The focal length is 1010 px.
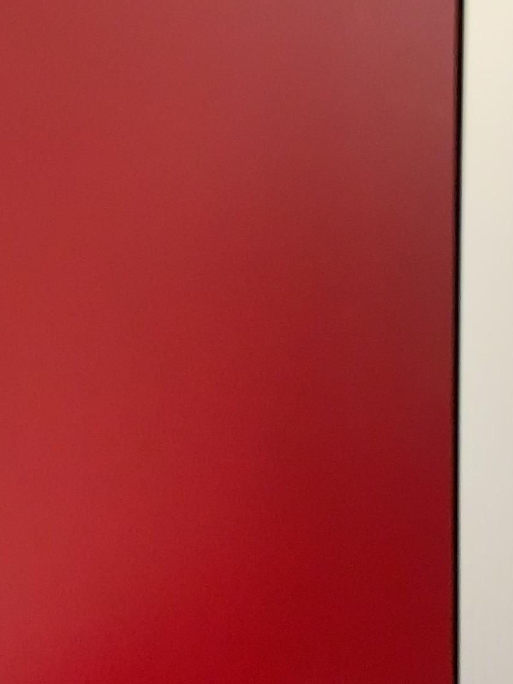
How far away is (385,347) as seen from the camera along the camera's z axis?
27.4 inches

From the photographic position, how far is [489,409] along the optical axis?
66 centimetres

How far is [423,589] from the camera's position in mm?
732

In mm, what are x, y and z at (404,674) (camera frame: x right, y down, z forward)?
(113, 252, 764)

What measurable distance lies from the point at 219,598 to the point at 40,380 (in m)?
0.25

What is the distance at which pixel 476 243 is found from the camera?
63 cm

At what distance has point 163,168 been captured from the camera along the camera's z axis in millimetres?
767

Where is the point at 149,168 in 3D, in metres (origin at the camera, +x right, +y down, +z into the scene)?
(-0.08, -0.13, 0.78)

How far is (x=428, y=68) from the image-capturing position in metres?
0.62

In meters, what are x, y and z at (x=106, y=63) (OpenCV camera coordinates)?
(-0.11, -0.21, 0.77)

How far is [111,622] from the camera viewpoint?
95 cm

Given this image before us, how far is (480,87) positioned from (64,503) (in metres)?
0.55

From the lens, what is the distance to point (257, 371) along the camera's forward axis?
0.76 meters

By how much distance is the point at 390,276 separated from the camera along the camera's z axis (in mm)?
681

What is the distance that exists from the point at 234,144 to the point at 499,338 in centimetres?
23
